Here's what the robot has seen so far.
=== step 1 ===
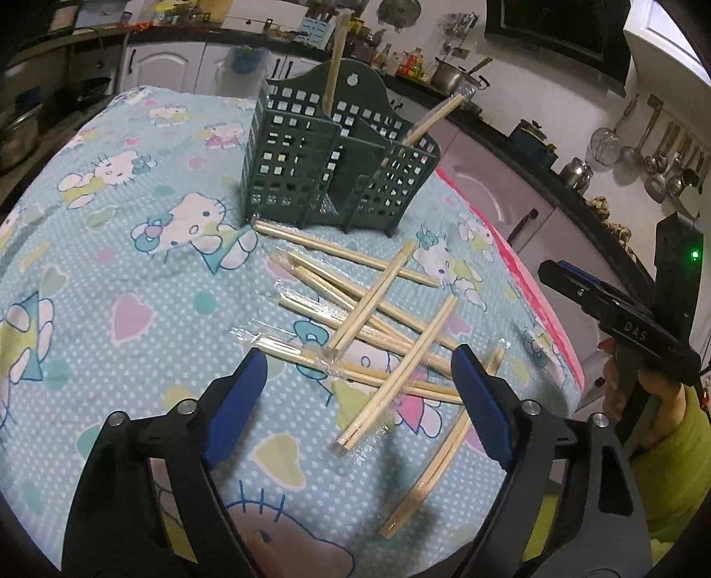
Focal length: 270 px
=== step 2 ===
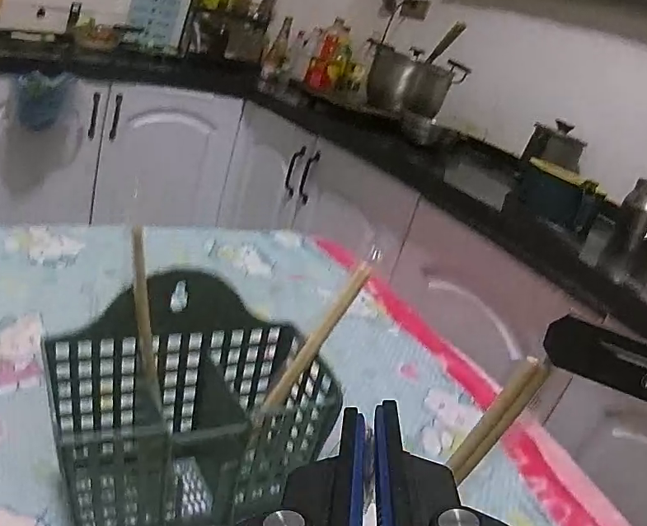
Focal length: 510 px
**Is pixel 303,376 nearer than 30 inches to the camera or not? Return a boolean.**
true

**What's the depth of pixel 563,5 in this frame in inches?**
45.9 inches

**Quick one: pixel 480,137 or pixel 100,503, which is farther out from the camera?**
pixel 480,137

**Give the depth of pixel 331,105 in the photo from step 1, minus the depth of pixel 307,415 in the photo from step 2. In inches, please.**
-3.4 inches

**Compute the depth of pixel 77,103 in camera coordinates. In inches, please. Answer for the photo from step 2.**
47.9 inches

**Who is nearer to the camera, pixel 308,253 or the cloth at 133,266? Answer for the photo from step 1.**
the cloth at 133,266

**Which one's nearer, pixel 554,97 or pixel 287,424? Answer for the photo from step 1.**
pixel 287,424

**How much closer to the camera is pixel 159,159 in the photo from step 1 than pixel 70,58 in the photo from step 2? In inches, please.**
37.2 inches

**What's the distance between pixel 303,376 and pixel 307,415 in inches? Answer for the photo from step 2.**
1.5 inches

